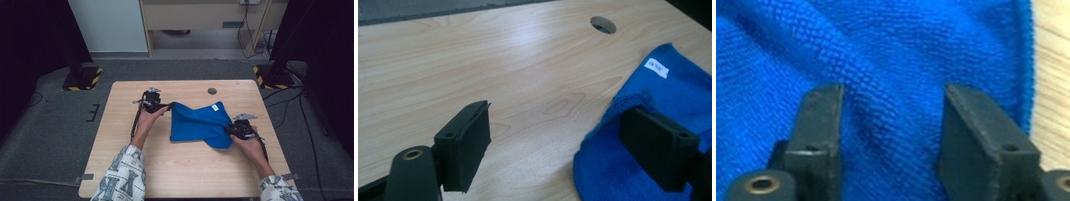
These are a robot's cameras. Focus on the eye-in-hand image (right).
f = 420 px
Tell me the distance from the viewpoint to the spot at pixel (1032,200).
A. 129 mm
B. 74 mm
B. 74 mm
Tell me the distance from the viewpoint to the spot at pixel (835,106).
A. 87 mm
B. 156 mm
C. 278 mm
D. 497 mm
A. 87 mm
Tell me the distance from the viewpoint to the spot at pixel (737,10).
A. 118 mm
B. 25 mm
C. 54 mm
A. 118 mm
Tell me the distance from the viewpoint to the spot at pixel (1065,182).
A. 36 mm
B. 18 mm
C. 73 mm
C. 73 mm
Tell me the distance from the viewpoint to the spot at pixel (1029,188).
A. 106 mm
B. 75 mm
B. 75 mm
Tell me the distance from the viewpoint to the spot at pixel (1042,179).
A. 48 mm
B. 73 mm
B. 73 mm
